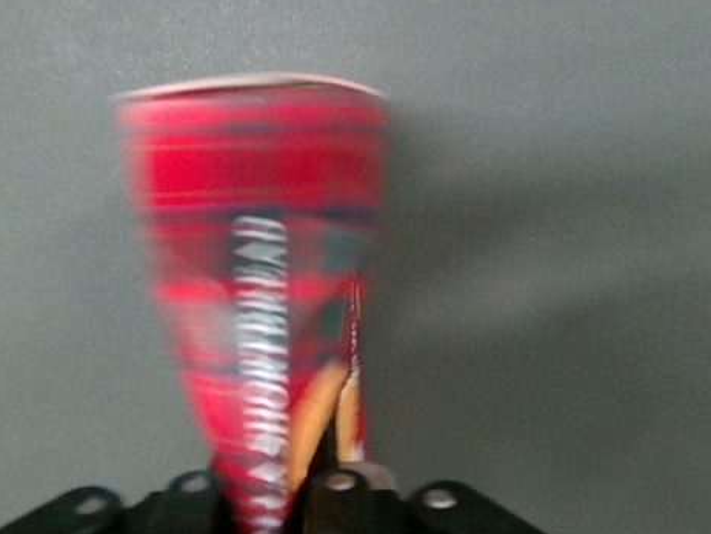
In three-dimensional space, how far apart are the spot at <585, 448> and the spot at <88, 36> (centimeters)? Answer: Best guess: 19.7 centimeters.
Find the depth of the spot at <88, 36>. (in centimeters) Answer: Close to 16.5 centimeters.
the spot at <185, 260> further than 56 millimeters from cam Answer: Yes.
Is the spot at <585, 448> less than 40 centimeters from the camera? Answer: Yes.
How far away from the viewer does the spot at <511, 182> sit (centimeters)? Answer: Around 17.5 centimeters.
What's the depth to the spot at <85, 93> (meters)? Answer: It's 0.169 meters away.
